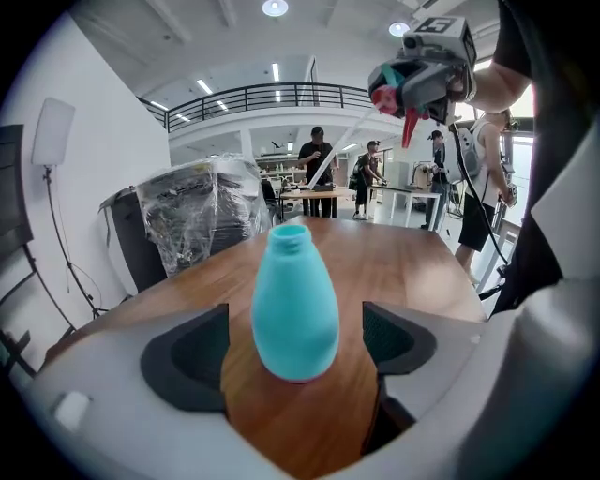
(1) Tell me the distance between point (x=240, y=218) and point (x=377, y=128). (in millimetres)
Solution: ~4550 millimetres
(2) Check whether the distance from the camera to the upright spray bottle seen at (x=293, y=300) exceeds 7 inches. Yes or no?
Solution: No
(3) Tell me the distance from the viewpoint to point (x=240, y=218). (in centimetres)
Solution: ~55.0 centimetres
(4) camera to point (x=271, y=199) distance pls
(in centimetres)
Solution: ~156.6 centimetres
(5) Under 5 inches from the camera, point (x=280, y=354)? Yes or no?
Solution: Yes
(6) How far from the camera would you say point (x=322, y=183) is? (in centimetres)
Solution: ~213.9 centimetres
